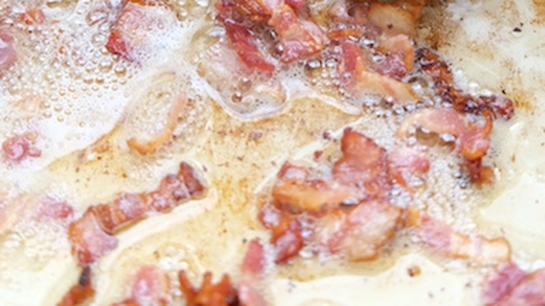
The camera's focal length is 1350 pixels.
[request] In the real world, how long is the bacon piece located at (129, 213)?
[A] 0.06 m
[B] 0.01 m
[C] 0.02 m
[D] 0.04 m
[reply] D
[request] Where along the depth axis is the bacon piece located at (129, 213), counting from the camera?
[A] 0.21 m
[B] 0.37 m
[reply] B
